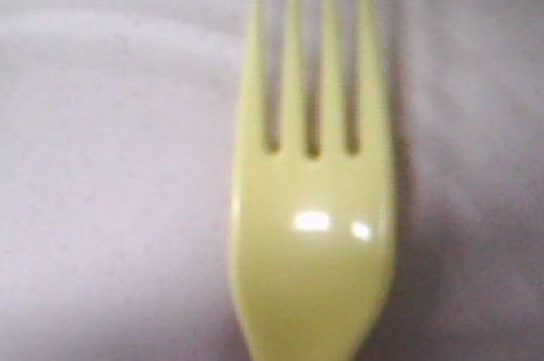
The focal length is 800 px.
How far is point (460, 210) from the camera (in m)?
0.12
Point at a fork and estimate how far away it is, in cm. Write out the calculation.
Pixel: (311, 200)
Edge pixels: (240, 317), (377, 317)
Size in the image = 377 − 240 = 137 px
Physical size ≈ 1.9 cm
Distance = focal length × physical size ÷ size in the image = 800 × 1.9 ÷ 137 = 11.1 cm
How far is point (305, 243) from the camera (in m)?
0.11
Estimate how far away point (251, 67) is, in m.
0.12
